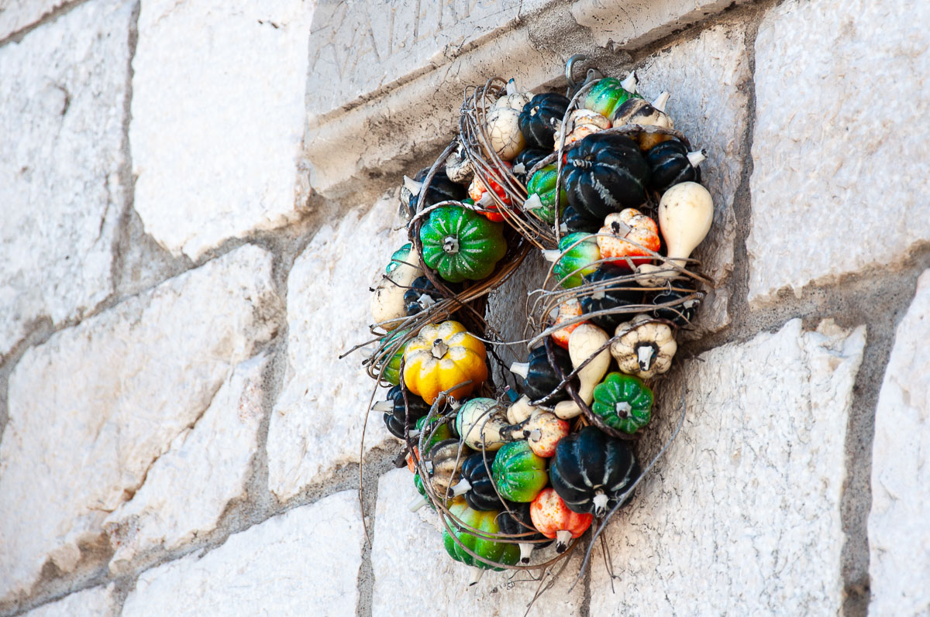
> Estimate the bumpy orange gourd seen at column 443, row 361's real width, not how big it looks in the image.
The physical width of the bumpy orange gourd seen at column 443, row 361 comes out to 70 millimetres.
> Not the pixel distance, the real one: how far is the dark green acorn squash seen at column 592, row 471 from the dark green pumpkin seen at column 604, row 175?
The 3D distance between the dark green acorn squash seen at column 592, row 471 and the dark green pumpkin seen at column 604, row 175 comes to 222 millimetres.
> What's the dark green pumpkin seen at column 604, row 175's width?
In reality, the dark green pumpkin seen at column 604, row 175 is 65 millimetres wide.
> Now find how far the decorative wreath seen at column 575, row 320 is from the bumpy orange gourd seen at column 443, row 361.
Straight-line distance, the bumpy orange gourd seen at column 443, row 361 to the decorative wreath seen at column 575, row 320: 169 millimetres.
